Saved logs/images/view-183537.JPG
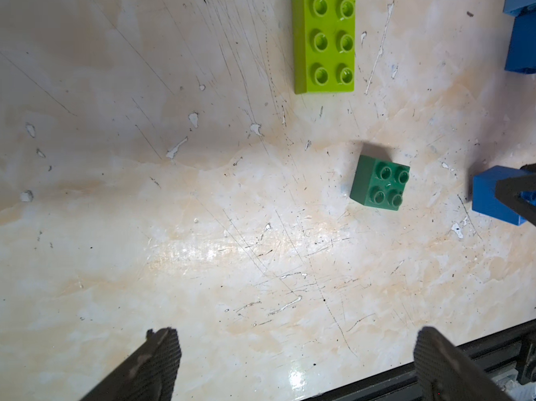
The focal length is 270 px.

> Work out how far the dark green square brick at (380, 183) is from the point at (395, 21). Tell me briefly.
Just about 104 millimetres.
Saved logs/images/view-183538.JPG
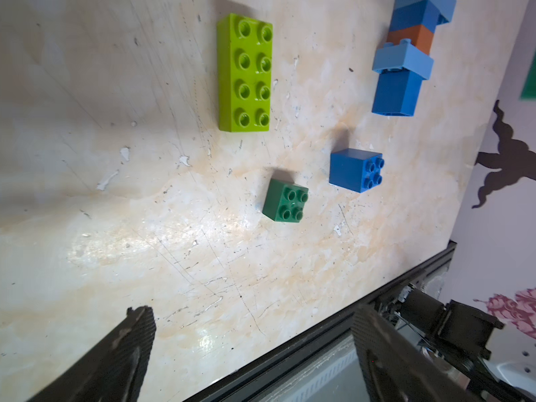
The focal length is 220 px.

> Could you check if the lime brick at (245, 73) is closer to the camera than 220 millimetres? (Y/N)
Y
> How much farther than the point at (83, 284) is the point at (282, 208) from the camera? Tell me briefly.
Approximately 61 millimetres.
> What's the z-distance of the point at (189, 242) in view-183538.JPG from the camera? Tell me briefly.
Maybe 169 millimetres.
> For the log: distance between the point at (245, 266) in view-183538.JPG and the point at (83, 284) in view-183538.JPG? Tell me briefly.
Looks like 123 millimetres.
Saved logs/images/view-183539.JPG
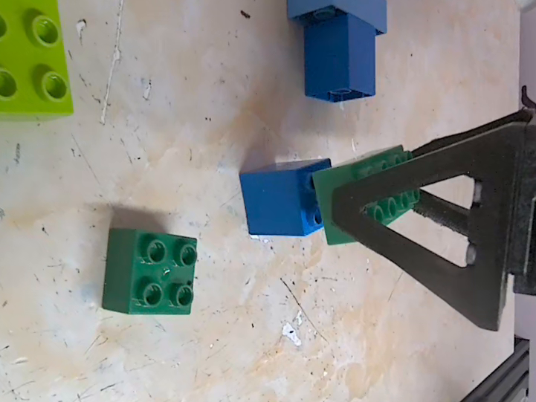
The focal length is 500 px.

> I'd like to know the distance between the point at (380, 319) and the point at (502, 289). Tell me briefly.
~221 millimetres
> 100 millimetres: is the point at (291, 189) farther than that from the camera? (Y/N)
Y
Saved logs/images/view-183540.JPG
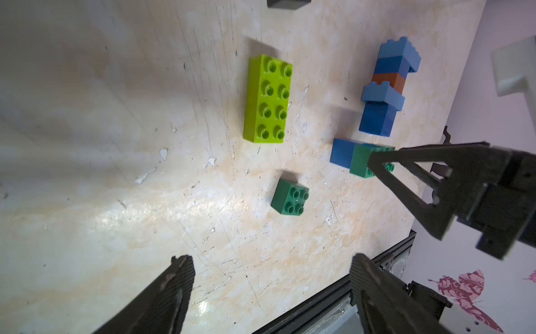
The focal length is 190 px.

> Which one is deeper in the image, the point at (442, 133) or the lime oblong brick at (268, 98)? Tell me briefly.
The point at (442, 133).
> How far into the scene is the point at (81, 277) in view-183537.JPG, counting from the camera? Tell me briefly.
Approximately 162 millimetres.
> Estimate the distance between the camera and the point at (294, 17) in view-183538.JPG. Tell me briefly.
Approximately 171 millimetres.
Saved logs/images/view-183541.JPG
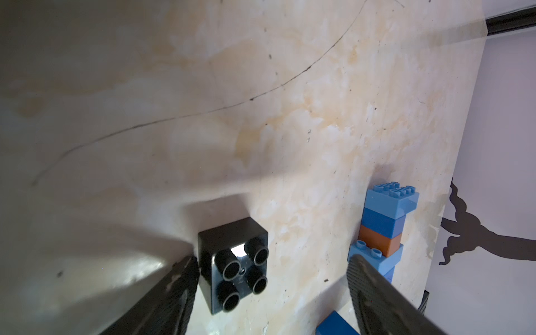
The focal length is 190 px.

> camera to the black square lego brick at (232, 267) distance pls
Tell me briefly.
Somewhere near 87 millimetres.
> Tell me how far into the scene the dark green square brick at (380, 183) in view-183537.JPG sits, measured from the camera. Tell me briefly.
Looks like 179 millimetres.
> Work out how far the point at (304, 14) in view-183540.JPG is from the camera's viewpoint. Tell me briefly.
I'd say 173 millimetres.
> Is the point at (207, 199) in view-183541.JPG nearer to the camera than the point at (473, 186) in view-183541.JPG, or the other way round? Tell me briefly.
The point at (207, 199) in view-183541.JPG.
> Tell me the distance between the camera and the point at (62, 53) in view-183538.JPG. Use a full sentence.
The camera is 98 millimetres from the point at (62, 53) in view-183538.JPG.
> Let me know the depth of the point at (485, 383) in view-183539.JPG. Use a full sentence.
The camera is 584 millimetres from the point at (485, 383) in view-183539.JPG.
